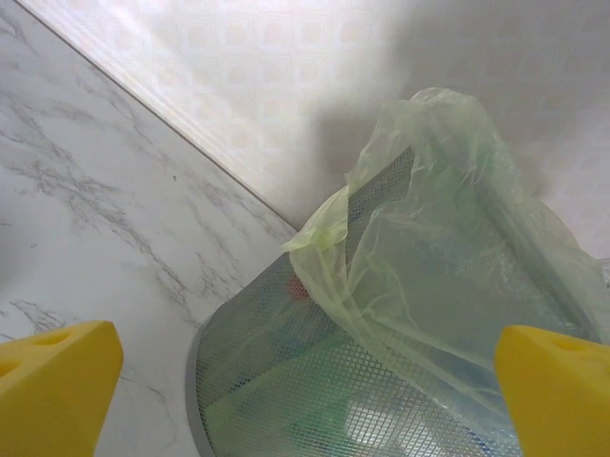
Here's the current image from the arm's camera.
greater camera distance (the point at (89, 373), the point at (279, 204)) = point at (279, 204)
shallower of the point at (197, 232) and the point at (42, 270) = point at (42, 270)
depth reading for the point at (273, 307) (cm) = 28.0
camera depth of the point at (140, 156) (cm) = 44.6
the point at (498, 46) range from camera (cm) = 45.5
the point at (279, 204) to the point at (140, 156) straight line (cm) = 23.6
